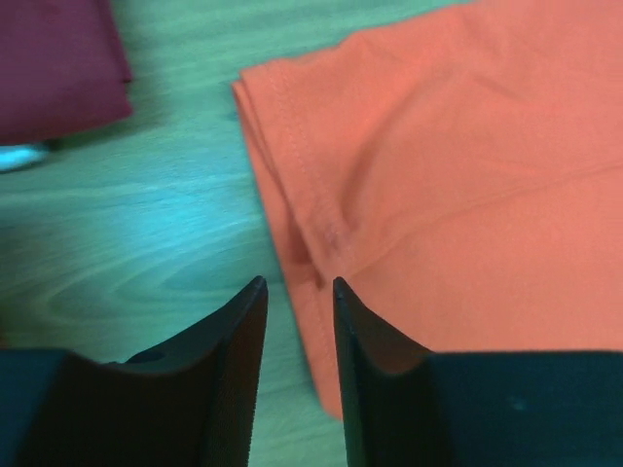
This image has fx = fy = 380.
If you measured from the camera, would the surface at (22, 109) or the surface at (469, 306) be closer? surface at (22, 109)
Distance, the surface at (590, 168) to the surface at (469, 306) (cm)? No need to be exact. Number only. 10
Estimate the camera's range to the surface at (133, 353). Give it in cm. No need to be exact. Number only. 19
Say whether the surface at (440, 164) is located less than 10 centimeters from the camera that shot this. (yes/no) No
Estimate depth: the surface at (404, 242). Give it in cm. No need to be exact. Number only. 20
